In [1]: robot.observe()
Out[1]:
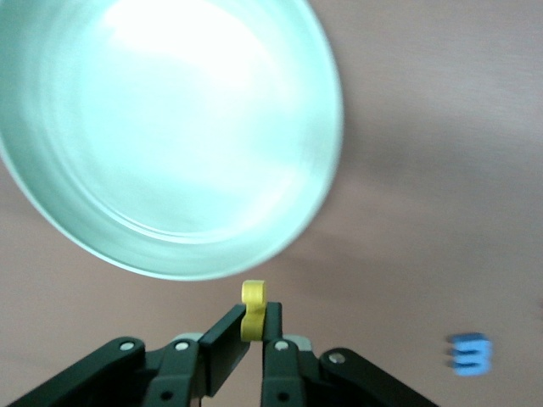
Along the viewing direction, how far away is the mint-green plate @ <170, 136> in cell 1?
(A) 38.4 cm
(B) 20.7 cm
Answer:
(B) 20.7 cm
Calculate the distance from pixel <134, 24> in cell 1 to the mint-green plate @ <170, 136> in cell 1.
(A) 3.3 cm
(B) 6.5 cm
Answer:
(B) 6.5 cm
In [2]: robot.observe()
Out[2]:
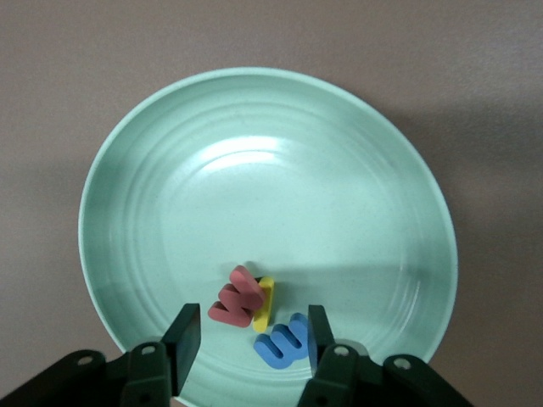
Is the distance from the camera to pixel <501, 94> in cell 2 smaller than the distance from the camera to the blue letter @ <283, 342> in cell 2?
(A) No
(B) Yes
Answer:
(B) Yes
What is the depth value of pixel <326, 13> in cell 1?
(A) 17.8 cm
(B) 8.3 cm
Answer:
(A) 17.8 cm
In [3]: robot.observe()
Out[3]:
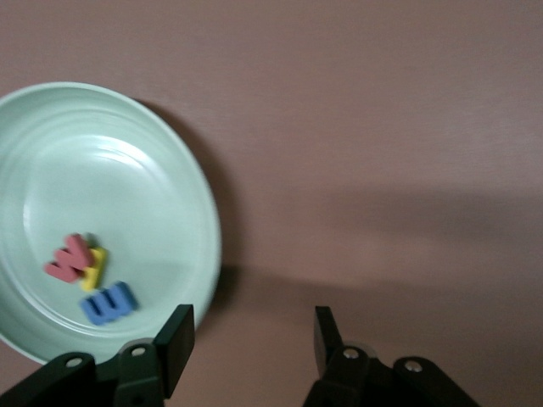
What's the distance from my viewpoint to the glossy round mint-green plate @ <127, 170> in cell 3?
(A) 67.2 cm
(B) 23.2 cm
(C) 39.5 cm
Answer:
(B) 23.2 cm
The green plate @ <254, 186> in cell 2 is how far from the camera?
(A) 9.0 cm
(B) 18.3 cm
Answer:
(B) 18.3 cm
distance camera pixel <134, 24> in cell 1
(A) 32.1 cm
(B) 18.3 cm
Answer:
(B) 18.3 cm
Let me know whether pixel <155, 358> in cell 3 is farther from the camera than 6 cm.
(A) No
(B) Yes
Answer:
(B) Yes
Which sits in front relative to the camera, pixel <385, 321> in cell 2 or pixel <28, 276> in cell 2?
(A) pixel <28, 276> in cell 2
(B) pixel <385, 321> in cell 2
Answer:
(B) pixel <385, 321> in cell 2
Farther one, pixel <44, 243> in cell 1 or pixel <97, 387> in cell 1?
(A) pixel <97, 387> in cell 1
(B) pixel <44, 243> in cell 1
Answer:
(B) pixel <44, 243> in cell 1
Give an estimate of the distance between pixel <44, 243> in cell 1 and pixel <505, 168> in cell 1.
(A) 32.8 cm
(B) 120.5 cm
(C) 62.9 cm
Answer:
(A) 32.8 cm
